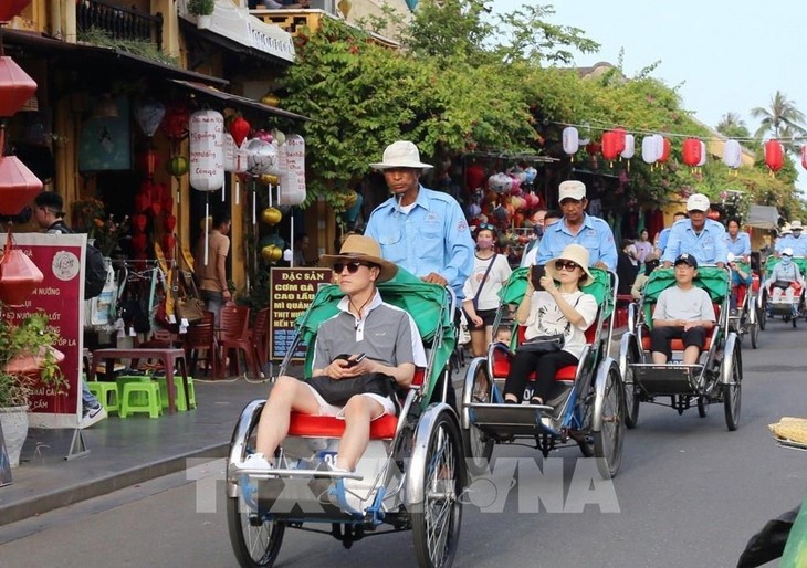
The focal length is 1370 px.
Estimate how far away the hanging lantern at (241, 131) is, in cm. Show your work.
Endpoints: (238, 115), (238, 147)
Real size ≈ 38.6 cm
Apparent size = 147 - 115 = 32 px
Distance = focal length * real size / apparent size = 1370 * 38.6 / 32 = 1652.6 cm
